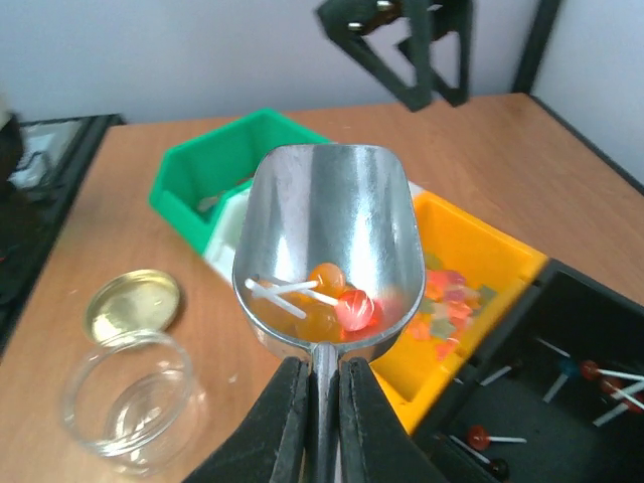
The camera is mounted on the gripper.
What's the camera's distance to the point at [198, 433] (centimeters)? It's about 29.6 centimeters away.
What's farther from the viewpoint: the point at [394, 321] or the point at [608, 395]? The more distant is the point at [608, 395].
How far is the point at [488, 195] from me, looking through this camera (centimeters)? Its depth is about 48.4 centimeters.
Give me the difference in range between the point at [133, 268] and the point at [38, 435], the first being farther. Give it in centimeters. The point at [133, 268] sits 11.9 centimeters further back.
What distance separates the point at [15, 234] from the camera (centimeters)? Somewhere near 42.1 centimeters.
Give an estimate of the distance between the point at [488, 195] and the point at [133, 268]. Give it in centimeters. Around 42.0 centimeters.
